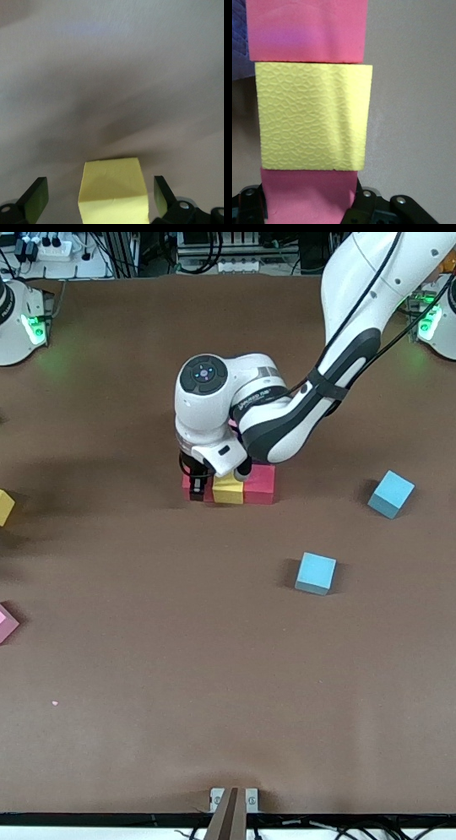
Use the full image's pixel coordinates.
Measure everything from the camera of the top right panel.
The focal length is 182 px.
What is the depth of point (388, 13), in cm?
14.2
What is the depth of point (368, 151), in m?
0.170
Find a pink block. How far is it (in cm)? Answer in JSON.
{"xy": [307, 201], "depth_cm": 11.2}
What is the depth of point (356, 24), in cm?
8.8
